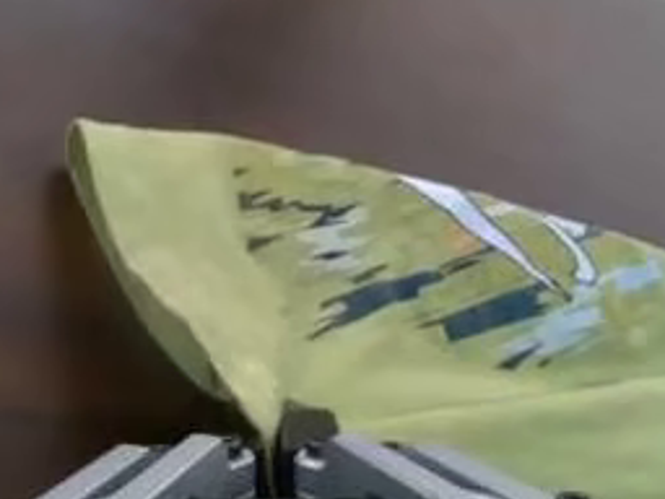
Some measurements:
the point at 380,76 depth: 47.0 cm
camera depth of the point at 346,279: 35.5 cm
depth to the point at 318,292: 34.4 cm
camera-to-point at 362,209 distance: 37.7 cm
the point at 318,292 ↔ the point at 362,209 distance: 5.2 cm
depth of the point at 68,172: 33.2 cm
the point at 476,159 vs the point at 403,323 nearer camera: the point at 403,323
